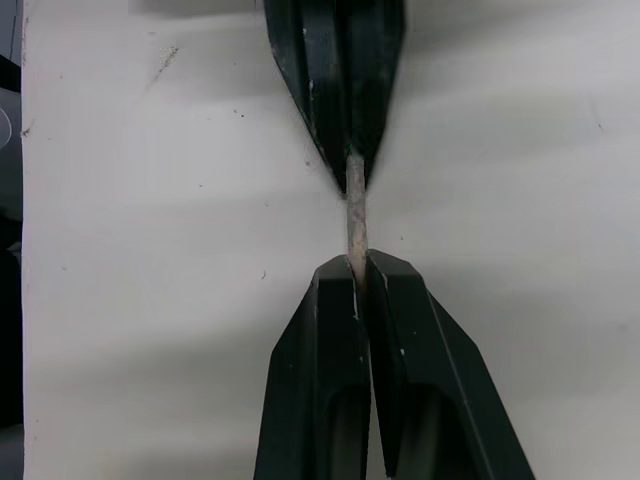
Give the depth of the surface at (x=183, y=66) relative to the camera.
11.8 cm
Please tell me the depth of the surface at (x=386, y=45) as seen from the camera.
9.4 cm
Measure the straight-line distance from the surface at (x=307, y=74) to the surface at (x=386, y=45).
2.1 cm
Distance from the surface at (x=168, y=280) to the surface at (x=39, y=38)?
8.9 cm
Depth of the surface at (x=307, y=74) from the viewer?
9.2 cm
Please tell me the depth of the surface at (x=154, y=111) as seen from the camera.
11.5 cm
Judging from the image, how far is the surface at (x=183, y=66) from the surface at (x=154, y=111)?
1.7 cm
